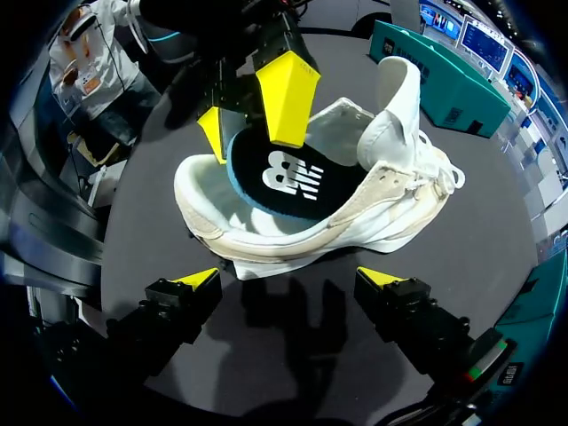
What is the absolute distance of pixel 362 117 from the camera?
0.375ft

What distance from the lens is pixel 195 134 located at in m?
0.268

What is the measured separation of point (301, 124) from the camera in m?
0.081

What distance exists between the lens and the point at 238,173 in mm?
90

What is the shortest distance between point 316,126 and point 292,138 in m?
0.055

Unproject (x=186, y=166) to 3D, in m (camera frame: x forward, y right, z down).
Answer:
(0.087, -0.053, -0.020)

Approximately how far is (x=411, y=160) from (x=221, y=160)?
11.0cm

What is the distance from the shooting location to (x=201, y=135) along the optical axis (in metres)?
0.265

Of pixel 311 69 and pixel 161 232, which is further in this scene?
pixel 161 232

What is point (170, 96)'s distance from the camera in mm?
346

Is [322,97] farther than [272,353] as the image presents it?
Yes

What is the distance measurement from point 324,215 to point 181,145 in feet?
0.859

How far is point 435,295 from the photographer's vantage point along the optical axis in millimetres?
150

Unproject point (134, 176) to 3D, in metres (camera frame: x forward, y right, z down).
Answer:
(0.240, -0.263, -0.048)

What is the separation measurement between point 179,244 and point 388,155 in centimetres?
21.9

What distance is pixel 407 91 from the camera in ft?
0.201

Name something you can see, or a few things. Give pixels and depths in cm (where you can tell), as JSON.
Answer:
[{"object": "sole", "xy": [293, 257]}, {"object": "black insole", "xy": [293, 177], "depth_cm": 10.9}]

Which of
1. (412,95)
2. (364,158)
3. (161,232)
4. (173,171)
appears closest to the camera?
(412,95)
